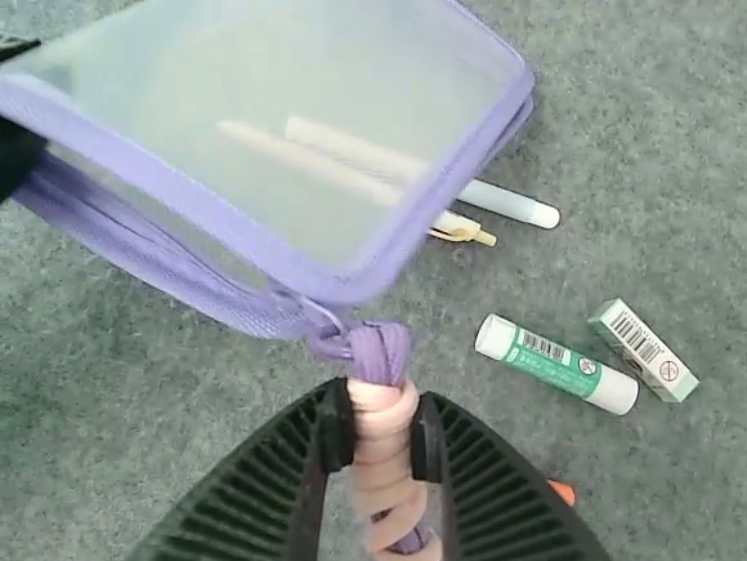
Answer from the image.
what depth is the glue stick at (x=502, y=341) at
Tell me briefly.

Looking through the camera, the glue stick at (x=502, y=341) is about 275 millimetres away.

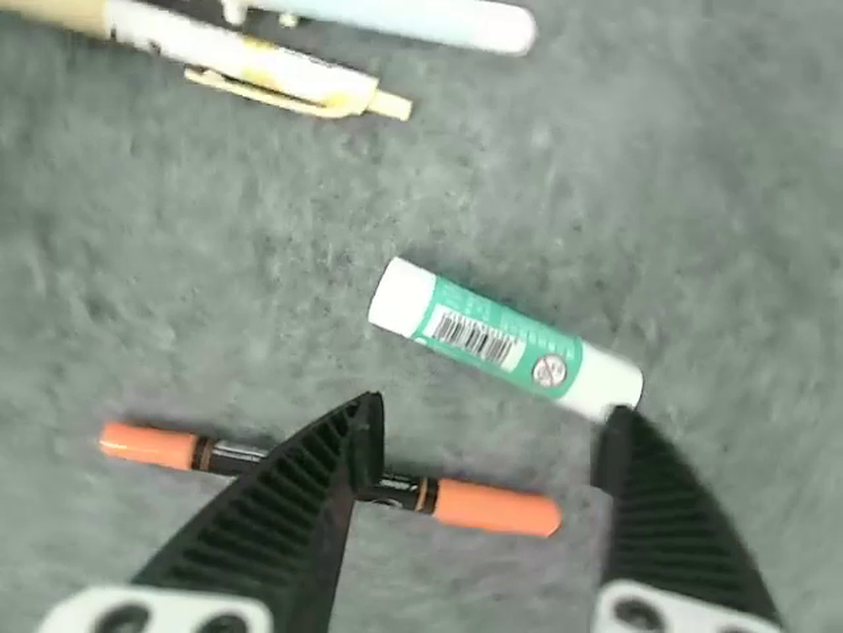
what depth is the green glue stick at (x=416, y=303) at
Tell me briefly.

Looking through the camera, the green glue stick at (x=416, y=303) is about 161 millimetres away.

